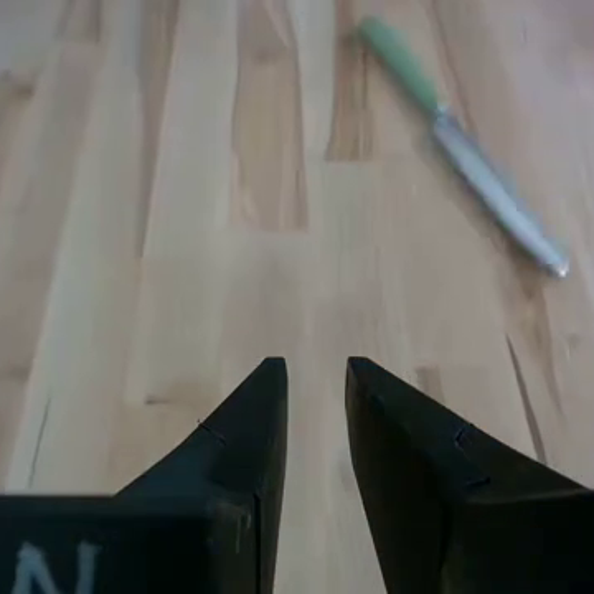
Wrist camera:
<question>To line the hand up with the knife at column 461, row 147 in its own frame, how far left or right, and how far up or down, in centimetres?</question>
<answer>Right by 9.8 centimetres / up by 2.7 centimetres</answer>
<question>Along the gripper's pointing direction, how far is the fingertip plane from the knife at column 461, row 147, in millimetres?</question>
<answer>223 millimetres</answer>
